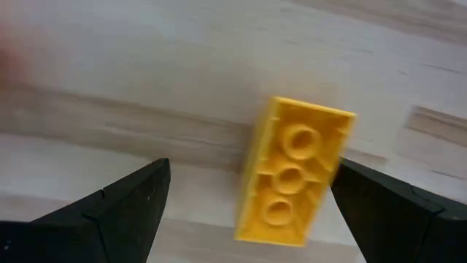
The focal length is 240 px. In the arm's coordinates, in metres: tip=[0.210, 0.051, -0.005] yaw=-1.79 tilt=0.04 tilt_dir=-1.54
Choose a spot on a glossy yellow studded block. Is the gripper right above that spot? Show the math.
Glossy yellow studded block: pixel (296, 172)
Going straight down, the gripper lands at: (255, 170)
Gap right in the image: about 0.015 m
Gap up in the image: about 0.005 m
Image right, in the arm's axes = (cos(yaw), sin(yaw)) = (cos(-1.79), sin(-1.79)) = (-0.217, -0.976)
Image up, in the arm's axes = (-sin(yaw), cos(yaw)) = (0.976, -0.217)
Move = gap right * image right + gap up * image up = 0.015 * (-0.217, -0.976) + 0.005 * (0.976, -0.217) = (0.002, -0.016) m
Target = tip + move = (0.210, 0.051) + (0.002, -0.016) = (0.212, 0.035) m
Distance to move = sqrt(0.002^2 + (-0.016)^2) = 0.016 m
Lined up (within 0.02 m)? 0.016 < 0.02, so yes
